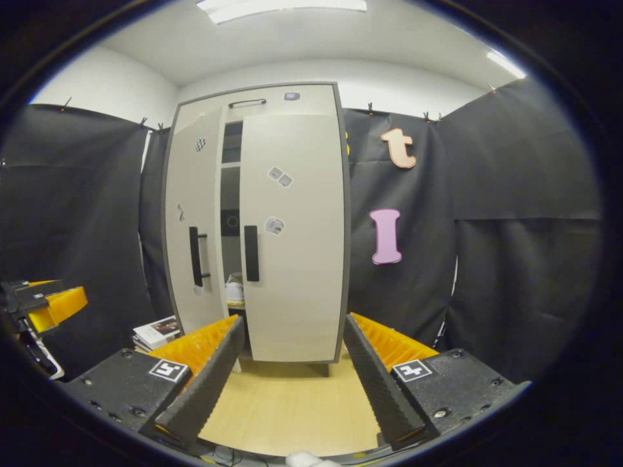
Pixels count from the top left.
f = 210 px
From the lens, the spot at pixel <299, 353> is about 527 millimetres away.
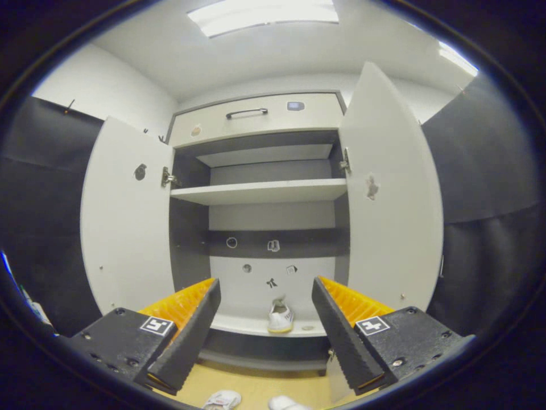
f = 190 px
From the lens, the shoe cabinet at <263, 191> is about 435 millimetres away.
